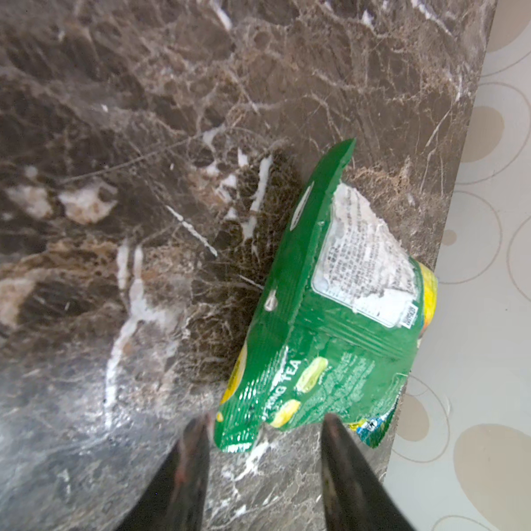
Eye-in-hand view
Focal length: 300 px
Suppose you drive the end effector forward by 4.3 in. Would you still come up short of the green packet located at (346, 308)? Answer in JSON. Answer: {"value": false}
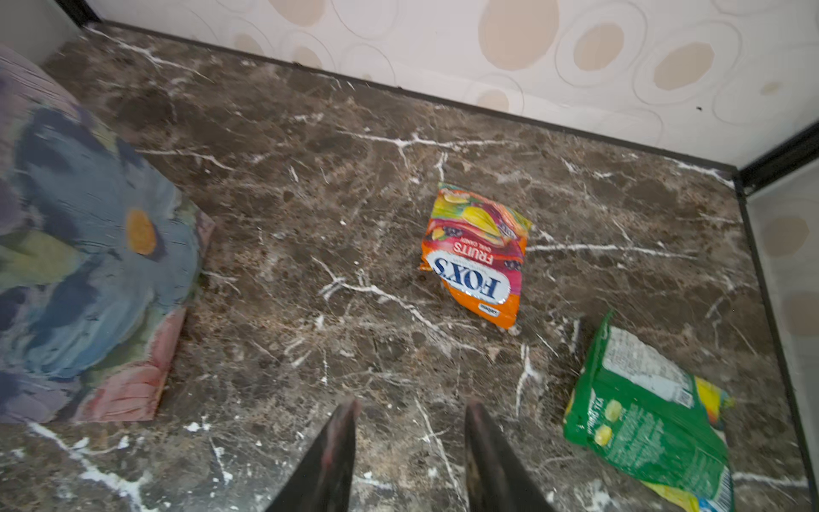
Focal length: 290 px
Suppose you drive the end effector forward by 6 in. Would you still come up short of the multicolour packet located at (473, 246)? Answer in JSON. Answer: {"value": true}
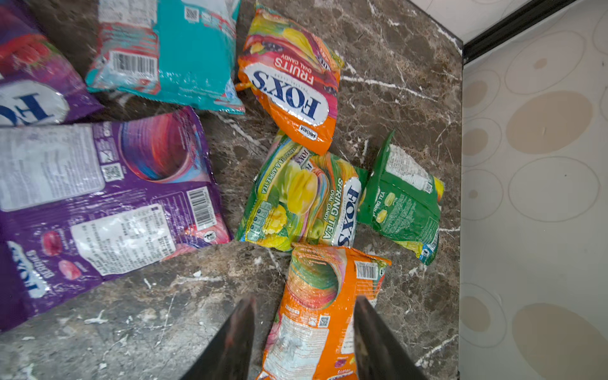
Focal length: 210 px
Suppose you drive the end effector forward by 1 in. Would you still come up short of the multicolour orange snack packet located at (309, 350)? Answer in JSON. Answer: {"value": true}
